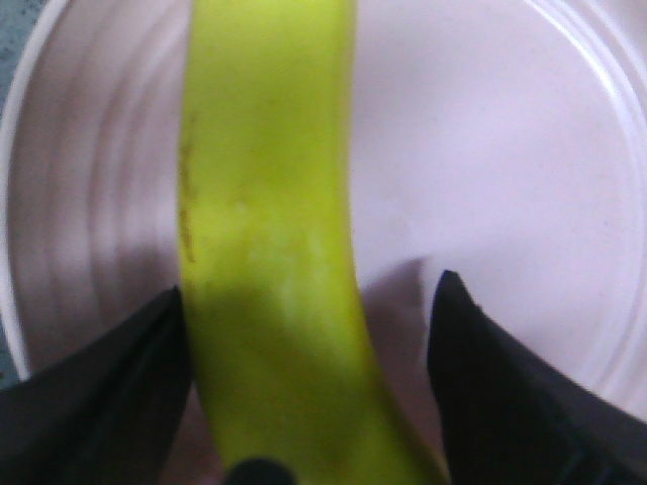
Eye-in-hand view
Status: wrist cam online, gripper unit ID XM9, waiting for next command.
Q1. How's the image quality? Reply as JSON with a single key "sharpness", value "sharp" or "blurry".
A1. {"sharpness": "blurry"}

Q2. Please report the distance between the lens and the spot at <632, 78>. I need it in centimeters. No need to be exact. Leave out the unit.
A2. 15

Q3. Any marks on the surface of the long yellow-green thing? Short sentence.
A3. Yes, it has some small brownish marks along its left edge.

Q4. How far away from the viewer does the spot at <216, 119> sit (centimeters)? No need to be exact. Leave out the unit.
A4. 10

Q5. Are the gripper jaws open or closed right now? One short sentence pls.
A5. The jaws are open, with one on either side of the yellow-green object.

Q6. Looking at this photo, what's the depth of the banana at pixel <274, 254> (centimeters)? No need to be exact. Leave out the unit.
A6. 10

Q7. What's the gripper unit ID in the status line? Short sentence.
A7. The gripper unit ID is XM9.

